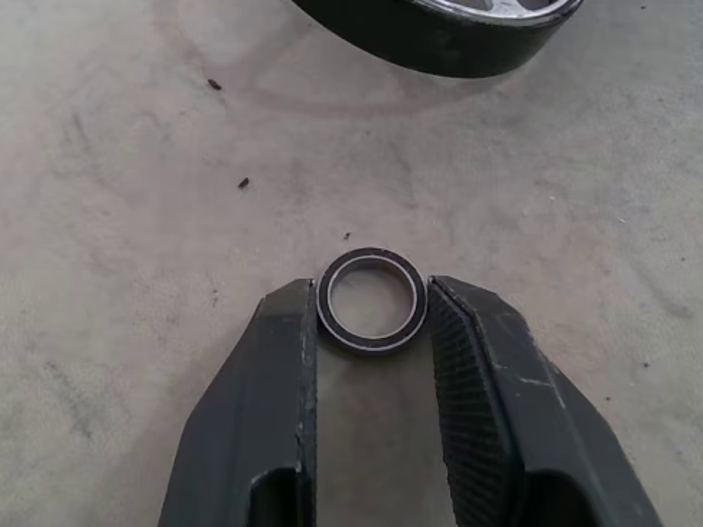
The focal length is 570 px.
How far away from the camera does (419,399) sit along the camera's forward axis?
10.0 cm

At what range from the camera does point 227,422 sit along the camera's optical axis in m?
0.065

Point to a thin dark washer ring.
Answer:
(371, 299)

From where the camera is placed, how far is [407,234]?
0.370ft

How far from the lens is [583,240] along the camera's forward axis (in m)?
0.116

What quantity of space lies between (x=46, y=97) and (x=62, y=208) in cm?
3.0

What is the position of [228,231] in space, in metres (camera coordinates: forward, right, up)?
(0.110, -0.024, 0.006)

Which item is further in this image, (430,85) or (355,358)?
(430,85)

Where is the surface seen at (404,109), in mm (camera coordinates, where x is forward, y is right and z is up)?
(127, 12, 34)

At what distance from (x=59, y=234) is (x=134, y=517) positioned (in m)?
0.054

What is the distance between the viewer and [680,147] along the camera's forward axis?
0.127 meters

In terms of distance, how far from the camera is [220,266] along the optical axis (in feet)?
0.351

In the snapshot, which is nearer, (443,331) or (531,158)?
(443,331)

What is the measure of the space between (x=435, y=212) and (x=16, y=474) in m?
0.087

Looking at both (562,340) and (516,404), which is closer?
(516,404)

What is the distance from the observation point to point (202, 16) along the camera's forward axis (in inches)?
5.33

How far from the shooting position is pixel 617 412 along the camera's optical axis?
0.102 metres

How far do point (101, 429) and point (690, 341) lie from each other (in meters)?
0.105
